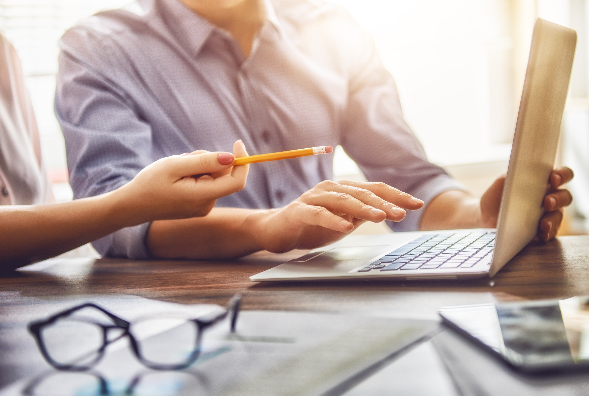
[INFO] the yellow pencil near column 284, row 155 camera distance (inches): 30.2
[INFO] the eyeglasses near column 143, row 335 camera distance (inches): 20.7
[INFO] the rolled-up shirt sleeve near column 101, row 141 camera distance (inches): 39.6
[INFO] the spot at column 263, row 88 camera distance (inches): 48.0
[INFO] the spot at column 406, row 162 camera distance (inches): 47.3
[INFO] the spot at column 77, row 134 camera distance (inches): 40.3
